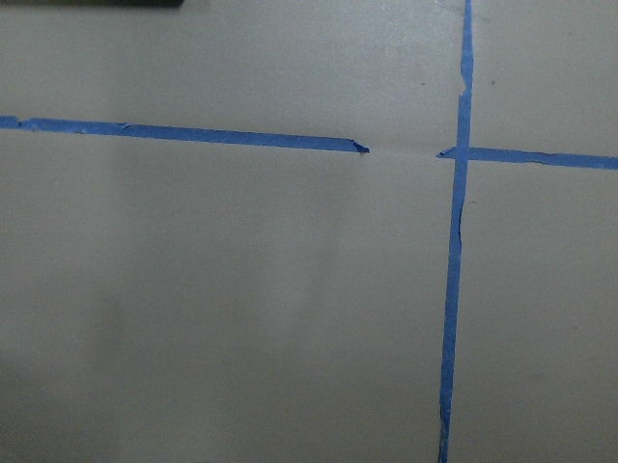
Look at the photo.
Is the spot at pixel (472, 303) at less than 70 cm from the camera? yes
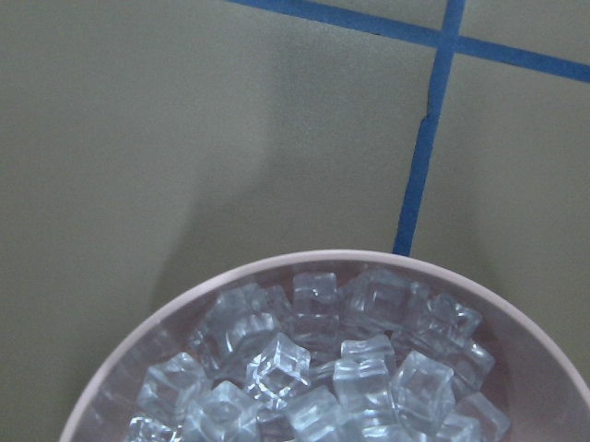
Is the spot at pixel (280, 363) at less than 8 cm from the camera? no
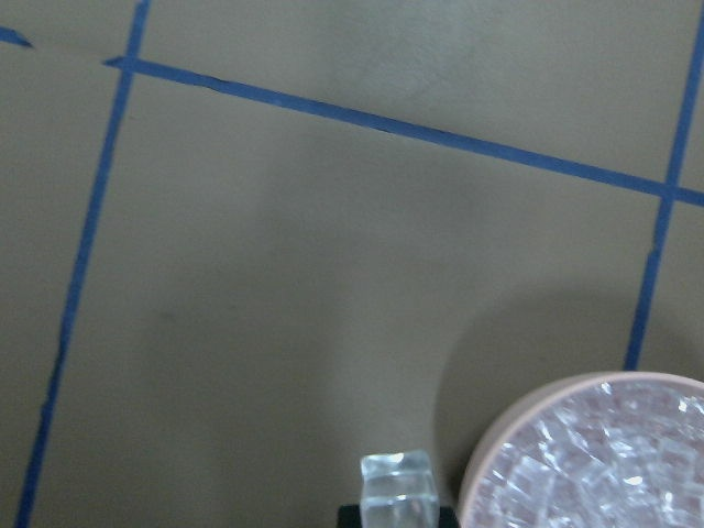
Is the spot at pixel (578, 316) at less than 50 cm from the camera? yes
